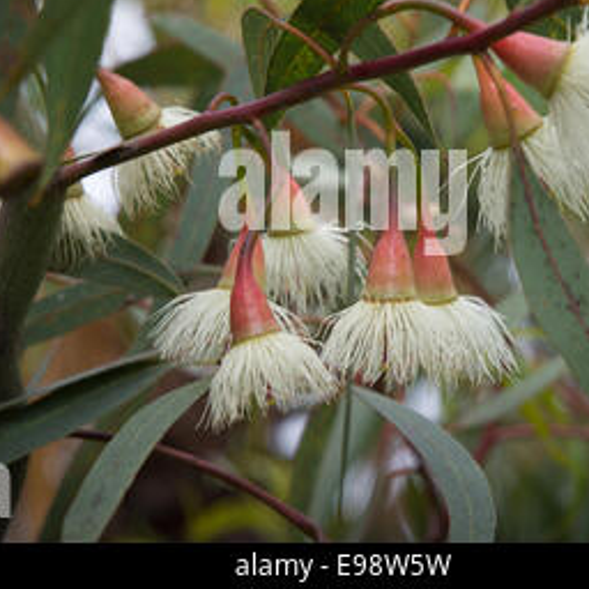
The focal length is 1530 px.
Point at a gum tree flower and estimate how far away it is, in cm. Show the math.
Pixel: (263, 357)
Endpoints: (245, 242), (270, 406)
Span in pixels = sqrt((270 - 245)**2 + (406 - 242)**2) = 166 px
Actual span ~ 3.1 cm
Depth = focal length * actual span / span in pixels = 1530 * 3.1 / 166 = 28.6 cm
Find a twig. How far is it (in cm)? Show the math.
Pixel: (226, 479)
Endpoints: (74, 431), (327, 539)
Span in pixels = sqrt((327 - 74)**2 + (539 - 431)**2) = 275 px
Actual span ~ 6.0 cm
Depth = focal length * actual span / span in pixels = 1530 * 6.0 / 275 = 33.4 cm
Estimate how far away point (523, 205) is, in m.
0.28
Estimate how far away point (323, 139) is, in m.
0.44
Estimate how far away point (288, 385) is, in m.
0.28
